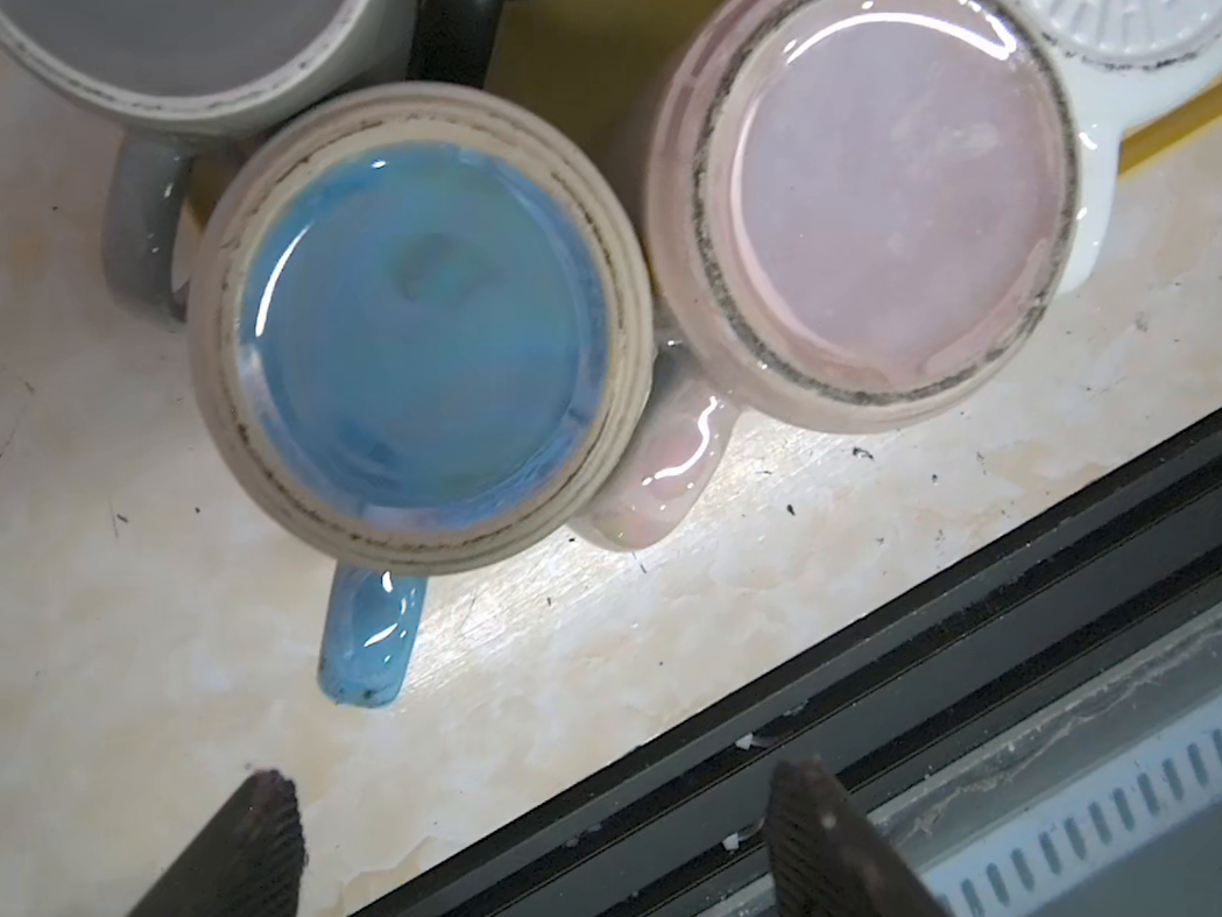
> Is the measured width of the upside-down blue mug below 2 inches?
no
> To sit in the horizontal centre of the image, should the upside-down blue mug move right or left?
right
